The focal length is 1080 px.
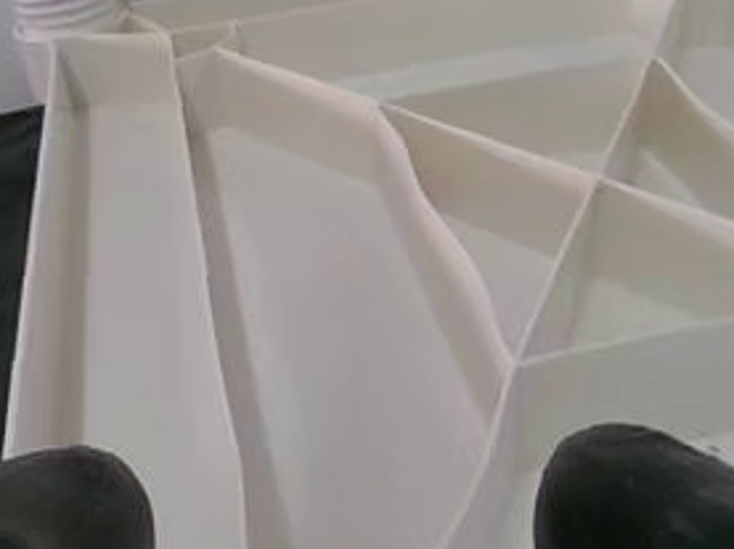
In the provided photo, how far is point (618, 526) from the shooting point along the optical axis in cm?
8.7

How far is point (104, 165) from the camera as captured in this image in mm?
420

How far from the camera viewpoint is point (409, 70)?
47.3 cm

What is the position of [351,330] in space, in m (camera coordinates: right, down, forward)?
(-0.005, 0.017, 0.318)

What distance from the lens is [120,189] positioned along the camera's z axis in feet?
1.312

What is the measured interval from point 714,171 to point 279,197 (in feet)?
0.474

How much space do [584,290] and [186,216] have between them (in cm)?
13.6

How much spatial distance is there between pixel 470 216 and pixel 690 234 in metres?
0.081

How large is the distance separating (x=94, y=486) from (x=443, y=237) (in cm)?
23.2

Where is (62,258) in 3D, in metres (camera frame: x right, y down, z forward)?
(-0.101, -0.005, 0.353)

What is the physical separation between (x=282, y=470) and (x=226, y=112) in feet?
0.701

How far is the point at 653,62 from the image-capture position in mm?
379

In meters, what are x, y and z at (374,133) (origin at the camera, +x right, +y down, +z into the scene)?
(0.002, -0.047, 0.374)

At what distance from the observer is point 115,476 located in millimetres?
95

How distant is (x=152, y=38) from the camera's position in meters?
0.467

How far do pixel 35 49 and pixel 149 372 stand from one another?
237 mm

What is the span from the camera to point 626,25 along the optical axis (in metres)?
0.485

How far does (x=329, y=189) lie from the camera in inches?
15.39

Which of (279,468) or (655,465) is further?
(279,468)
